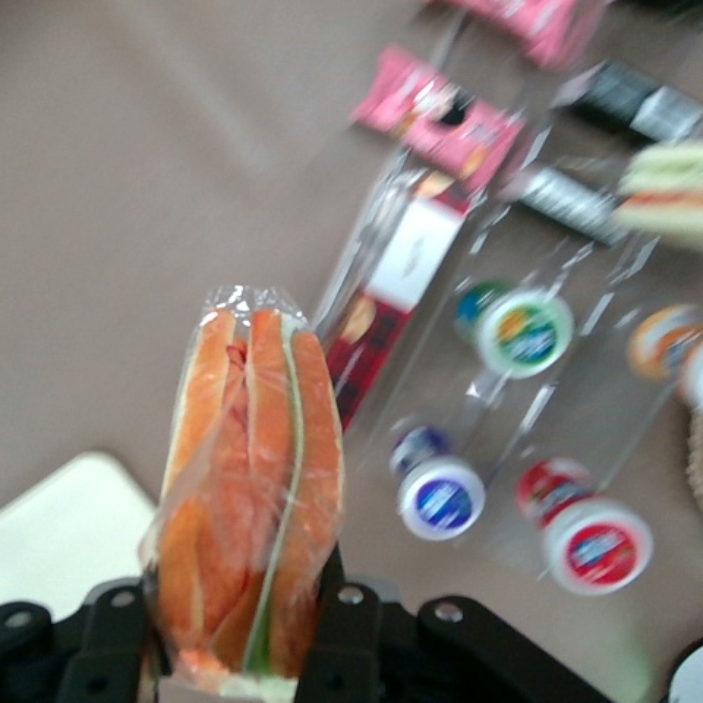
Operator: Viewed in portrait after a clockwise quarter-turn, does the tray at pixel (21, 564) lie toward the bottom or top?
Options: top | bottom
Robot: top
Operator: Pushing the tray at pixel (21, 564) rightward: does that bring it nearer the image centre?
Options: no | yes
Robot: yes
